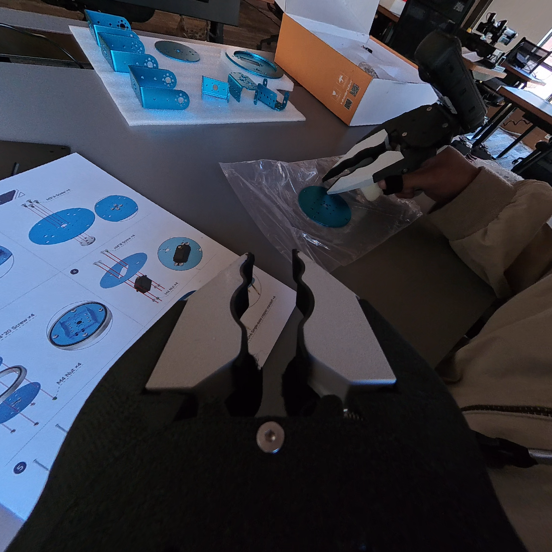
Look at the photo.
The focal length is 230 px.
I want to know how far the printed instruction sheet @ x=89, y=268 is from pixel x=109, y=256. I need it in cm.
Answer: 1.8
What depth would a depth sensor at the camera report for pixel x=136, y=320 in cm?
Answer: 18.1
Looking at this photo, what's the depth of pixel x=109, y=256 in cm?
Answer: 20.1
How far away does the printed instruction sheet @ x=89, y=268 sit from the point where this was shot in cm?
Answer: 19.1
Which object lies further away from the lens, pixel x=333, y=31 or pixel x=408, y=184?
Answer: pixel x=333, y=31
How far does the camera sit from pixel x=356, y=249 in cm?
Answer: 29.8
